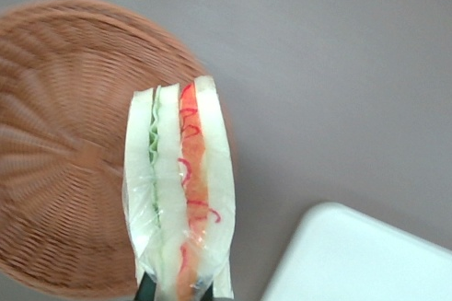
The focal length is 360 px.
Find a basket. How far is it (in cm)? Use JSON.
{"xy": [39, 148], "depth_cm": 38.1}
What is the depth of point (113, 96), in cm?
36.7
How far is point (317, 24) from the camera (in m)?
0.364
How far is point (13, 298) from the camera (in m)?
0.427
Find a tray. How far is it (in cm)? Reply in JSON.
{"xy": [380, 295], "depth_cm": 42.3}
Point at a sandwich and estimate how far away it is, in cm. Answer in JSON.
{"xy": [178, 191], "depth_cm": 13.9}
